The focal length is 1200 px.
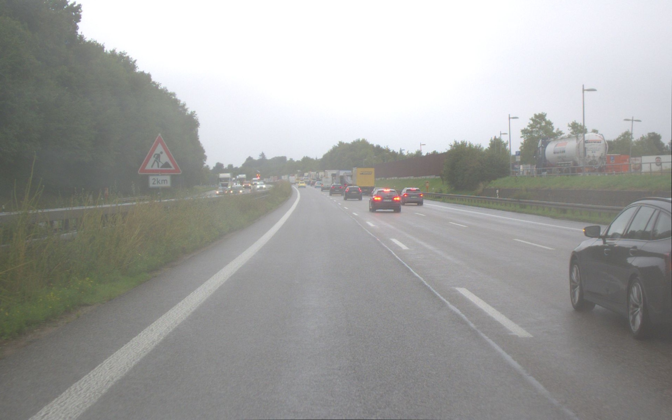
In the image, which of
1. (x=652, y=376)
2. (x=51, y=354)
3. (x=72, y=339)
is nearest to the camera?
(x=652, y=376)

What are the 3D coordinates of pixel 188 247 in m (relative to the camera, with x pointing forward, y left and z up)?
(25.90, 3.13, -0.90)

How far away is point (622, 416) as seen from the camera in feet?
26.8

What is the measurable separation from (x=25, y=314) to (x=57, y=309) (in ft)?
3.50

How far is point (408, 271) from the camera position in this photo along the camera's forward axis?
71.5 ft

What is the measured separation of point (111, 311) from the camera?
14.6 m

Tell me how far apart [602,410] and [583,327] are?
5137 millimetres

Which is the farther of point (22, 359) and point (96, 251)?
point (96, 251)

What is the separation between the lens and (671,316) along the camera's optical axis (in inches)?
431

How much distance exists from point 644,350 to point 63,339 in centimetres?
569

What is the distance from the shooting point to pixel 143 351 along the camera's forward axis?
439 inches

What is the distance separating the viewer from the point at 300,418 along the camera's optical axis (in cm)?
803

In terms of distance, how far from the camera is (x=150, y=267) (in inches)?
816

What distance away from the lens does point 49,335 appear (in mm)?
12677

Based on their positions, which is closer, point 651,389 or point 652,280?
point 651,389

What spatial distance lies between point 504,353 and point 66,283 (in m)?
6.80

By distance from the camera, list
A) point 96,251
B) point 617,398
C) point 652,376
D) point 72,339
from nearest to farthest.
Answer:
point 617,398 → point 652,376 → point 72,339 → point 96,251

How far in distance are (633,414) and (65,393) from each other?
4.14 metres

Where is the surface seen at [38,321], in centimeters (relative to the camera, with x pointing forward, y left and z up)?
(1300, 320, -125)

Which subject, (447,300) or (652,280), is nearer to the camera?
(652,280)

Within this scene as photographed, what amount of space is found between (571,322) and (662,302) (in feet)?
7.14

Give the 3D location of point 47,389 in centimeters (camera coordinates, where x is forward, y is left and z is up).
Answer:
(906, 216, -138)

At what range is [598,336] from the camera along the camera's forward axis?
12498mm
